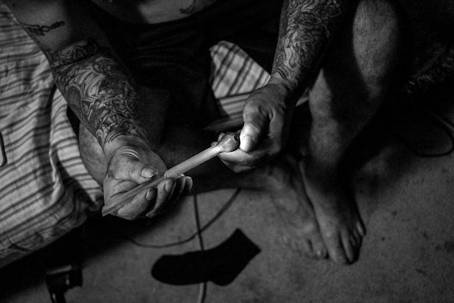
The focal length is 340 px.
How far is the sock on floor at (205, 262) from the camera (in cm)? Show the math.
Endpoints: (159, 281), (258, 246)
True size: about 28.7 cm
Apparent size = sqrt((258 - 159)^2 + (281 - 246)^2) = 105 px
Distance from the camera = focal length * true size / apparent size = 340 * 28.7 / 105 = 92.9 cm
